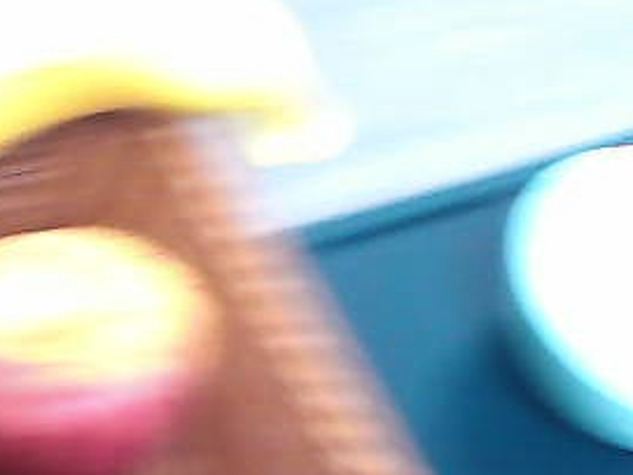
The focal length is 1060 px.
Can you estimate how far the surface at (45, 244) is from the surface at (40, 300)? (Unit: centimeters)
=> Close to 1.7 centimeters.
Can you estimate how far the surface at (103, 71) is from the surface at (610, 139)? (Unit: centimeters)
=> Close to 23.7 centimeters.
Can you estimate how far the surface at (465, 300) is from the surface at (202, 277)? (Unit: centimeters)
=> Close to 11.0 centimeters.
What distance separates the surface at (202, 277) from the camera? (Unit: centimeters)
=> The camera is 32.9 centimeters from the surface at (202, 277).
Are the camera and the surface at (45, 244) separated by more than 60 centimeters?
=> no
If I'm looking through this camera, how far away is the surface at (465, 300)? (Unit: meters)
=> 0.393 meters.
